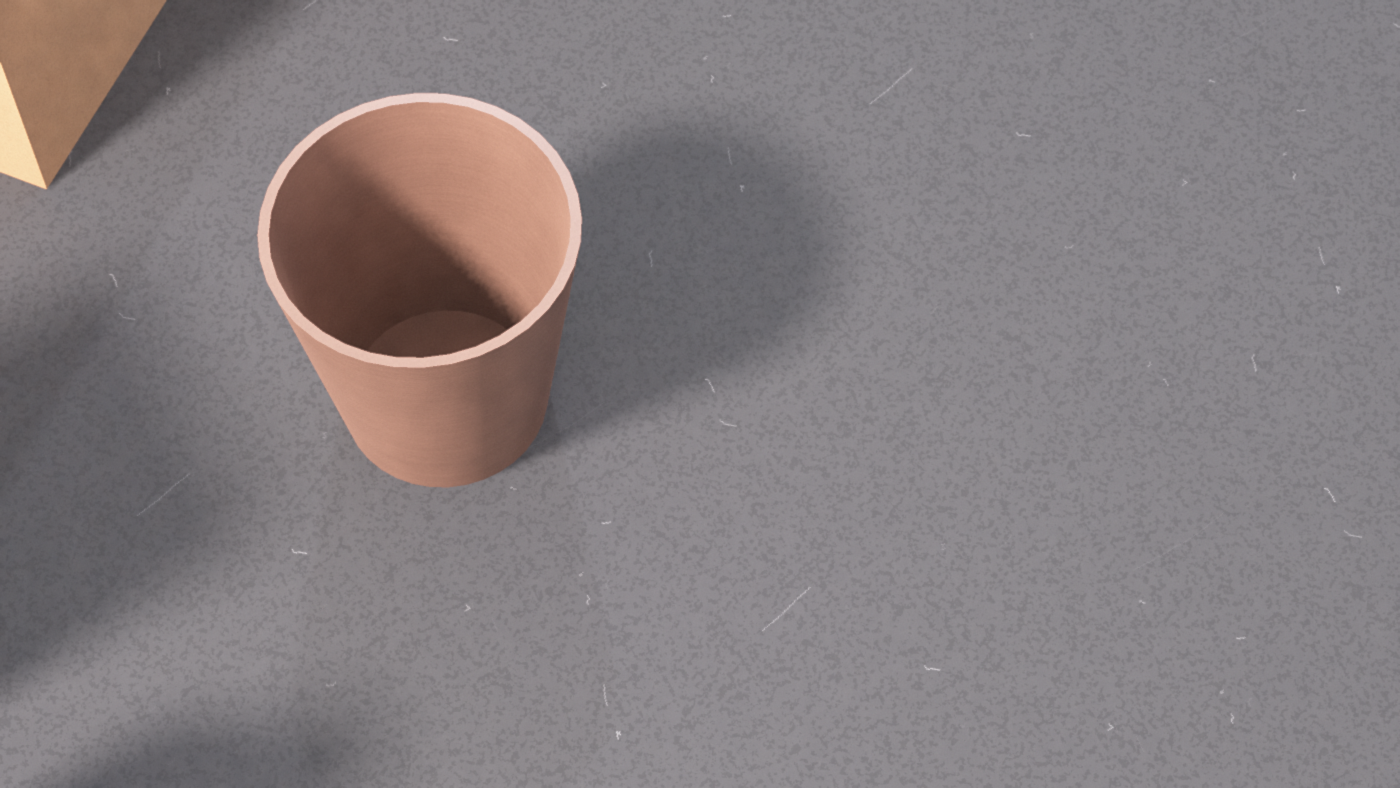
Input: Distance of the cup at (427,276) from the lens? Answer in cm. Tell me briefly.
Output: Close to 85.6cm.
Input: Distance of the spot at pixel (362,270) from the lens? Answer in cm. Tell me briefly.
Output: About 83.9cm from the camera.
Input: The spot at pixel (367,331) — depth? Answer in cm. Answer in a sentence.
Output: I'd estimate 85.8cm.
Input: quick q: the spot at pixel (116,21) under 200cm from the cam? (yes/no)
Output: Yes
Input: If I'm looking through this camera, how far away is the spot at pixel (457,279)? Answer in cm. Answer in a sentence.
Output: It's roughly 85.8cm from the lens.
